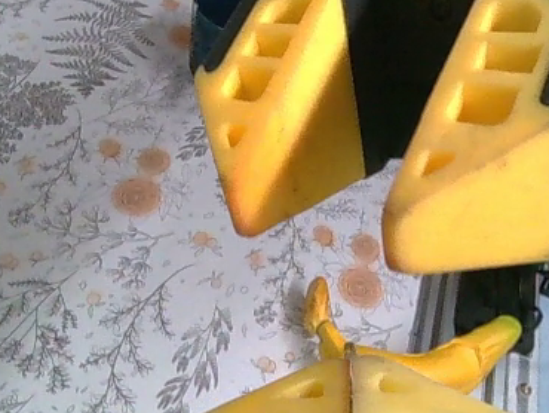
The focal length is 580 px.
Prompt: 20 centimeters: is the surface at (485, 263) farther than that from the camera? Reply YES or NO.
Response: NO

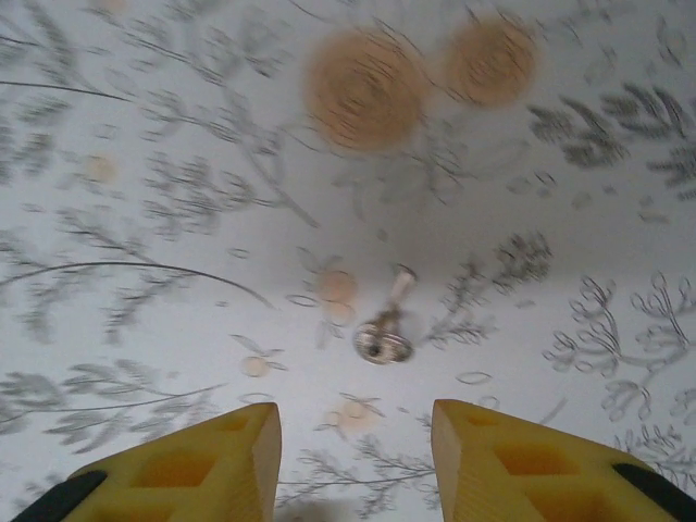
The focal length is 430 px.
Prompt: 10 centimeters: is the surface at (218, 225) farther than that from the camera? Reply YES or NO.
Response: YES

